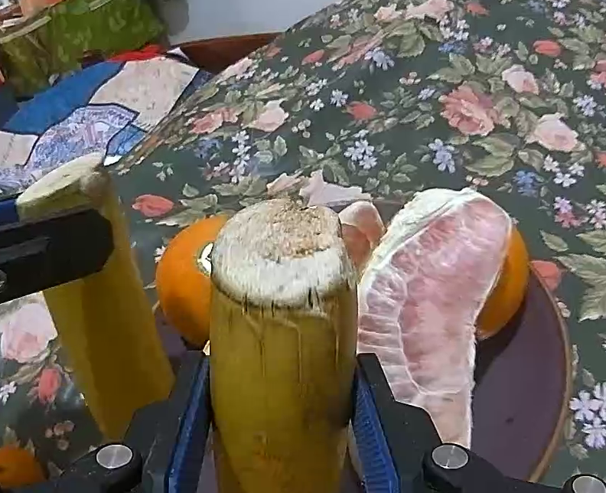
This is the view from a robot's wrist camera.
In terms of distance from the camera, by what margin does the spot at <259, 177> exceed the spot at <469, 347>?
A: 2 cm B: 5 cm C: 19 cm D: 10 cm
C
Which is further into the scene, the spot at <264, 246> or the plate at <528, 397>?
A: the plate at <528, 397> B: the spot at <264, 246>
A
Find the distance between the plate at <528, 397> and the spot at <485, 432>. (Unit: centimetres) A rough figure will do.
2 cm.
Using depth, how far is the spot at <264, 246> from the spot at <34, 209>?
A: 28 cm B: 14 cm C: 7 cm
C
I need the actual distance from the spot at <395, 146> to the spot at <259, 177>, not the on-screen one.
A: 10 cm B: 5 cm
A
Estimate depth: the spot at <204, 42>.
A: 50 cm B: 91 cm C: 15 cm D: 27 cm
B
